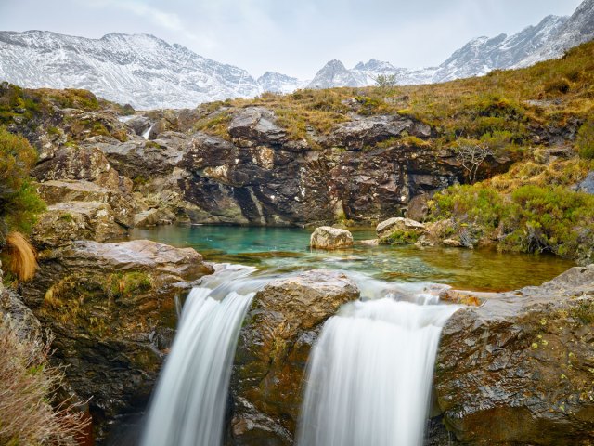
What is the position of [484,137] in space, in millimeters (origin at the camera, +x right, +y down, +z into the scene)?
(12837, -5800, 22766)

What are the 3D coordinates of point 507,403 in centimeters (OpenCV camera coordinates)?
(278, 238, 440)

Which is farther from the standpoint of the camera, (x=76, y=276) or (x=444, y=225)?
(x=444, y=225)

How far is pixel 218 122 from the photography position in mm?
29625

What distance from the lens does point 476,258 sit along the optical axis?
38.4 ft

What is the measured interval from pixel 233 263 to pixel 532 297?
802 centimetres

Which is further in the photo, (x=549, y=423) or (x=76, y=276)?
(x=76, y=276)

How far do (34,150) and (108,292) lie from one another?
18.0 ft

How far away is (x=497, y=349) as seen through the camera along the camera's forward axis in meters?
4.74

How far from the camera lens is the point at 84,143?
104 feet

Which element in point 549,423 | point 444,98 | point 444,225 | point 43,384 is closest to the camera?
point 43,384

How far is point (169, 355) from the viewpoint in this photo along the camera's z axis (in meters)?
6.90

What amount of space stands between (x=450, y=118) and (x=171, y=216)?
2529 cm

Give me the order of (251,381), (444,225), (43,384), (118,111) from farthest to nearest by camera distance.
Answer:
(118,111), (444,225), (251,381), (43,384)

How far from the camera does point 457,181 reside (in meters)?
23.8

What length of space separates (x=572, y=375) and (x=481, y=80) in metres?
40.0

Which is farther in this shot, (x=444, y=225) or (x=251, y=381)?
(x=444, y=225)

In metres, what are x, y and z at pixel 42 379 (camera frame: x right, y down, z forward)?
(-2.93, 1.80, 3.83)

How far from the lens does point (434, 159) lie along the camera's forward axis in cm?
2456

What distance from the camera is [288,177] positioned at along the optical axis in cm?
2708

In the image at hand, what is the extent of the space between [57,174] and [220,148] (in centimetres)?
1370

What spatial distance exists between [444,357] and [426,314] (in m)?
0.93

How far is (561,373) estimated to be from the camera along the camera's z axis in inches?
170
